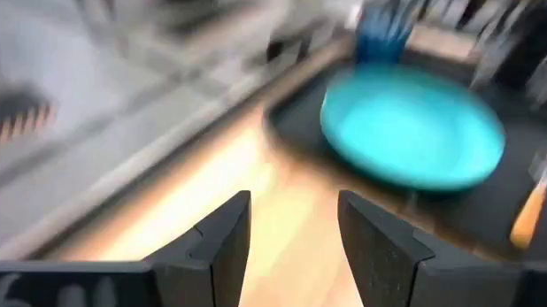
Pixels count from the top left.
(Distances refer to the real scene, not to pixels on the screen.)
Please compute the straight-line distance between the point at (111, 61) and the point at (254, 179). My estimate is 241.8 centimeters.
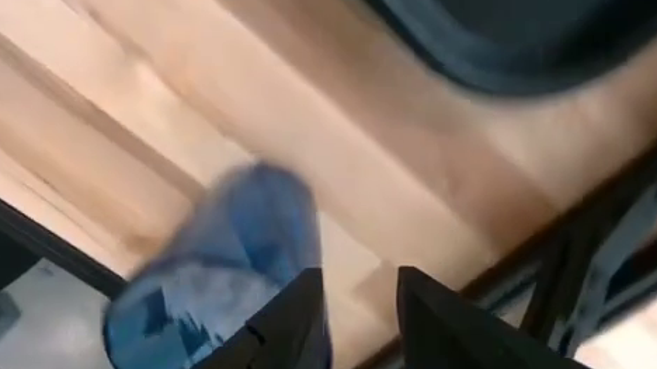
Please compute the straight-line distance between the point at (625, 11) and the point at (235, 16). My estimate is 18.3 centimeters.
